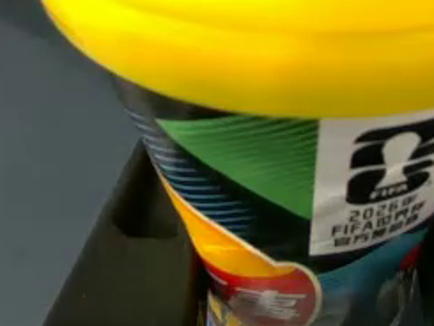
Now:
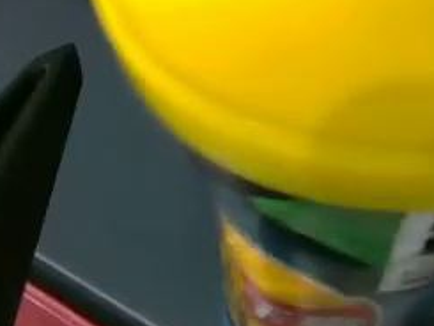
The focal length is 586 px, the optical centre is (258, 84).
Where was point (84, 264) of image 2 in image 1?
out of view
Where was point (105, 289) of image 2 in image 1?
out of view
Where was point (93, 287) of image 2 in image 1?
out of view
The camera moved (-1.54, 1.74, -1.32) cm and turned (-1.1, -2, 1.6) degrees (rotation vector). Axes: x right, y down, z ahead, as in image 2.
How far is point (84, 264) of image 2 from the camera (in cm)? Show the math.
Same point in image 1: out of view, so can't triangulate
Depth: about 24.2 cm
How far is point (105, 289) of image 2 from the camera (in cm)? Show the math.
Same point in image 1: out of view, so can't triangulate
Depth: about 23.6 cm
